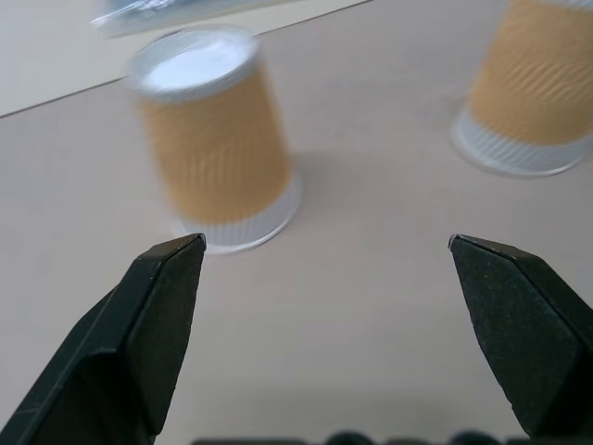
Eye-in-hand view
- Where along the depth axis is pixel (399, 65), counting from the camera?
A) 28 cm
B) 50 cm
- A)
- Where along the depth axis is pixel (369, 200), counting from the camera?
A) 20 cm
B) 32 cm
- A)
- Where along the depth axis is pixel (238, 400), counting from the camera?
A) 12 cm
B) 23 cm
- A)
- Where along the depth axis is pixel (182, 211), counting from the camera?
A) 10 cm
B) 3 cm
C) 18 cm
D) 6 cm
- C)
- Where along the depth axis is pixel (510, 140), counting from the camera?
A) 42 cm
B) 10 cm
C) 21 cm
D) 84 cm
- C)
- Where along the depth axis is pixel (516, 355), counting from the camera?
A) 16 cm
B) 7 cm
C) 36 cm
D) 3 cm
- B)
- Give me the range from the camera to pixel (478, 303).
A) 13 cm
B) 9 cm
C) 6 cm
- B)
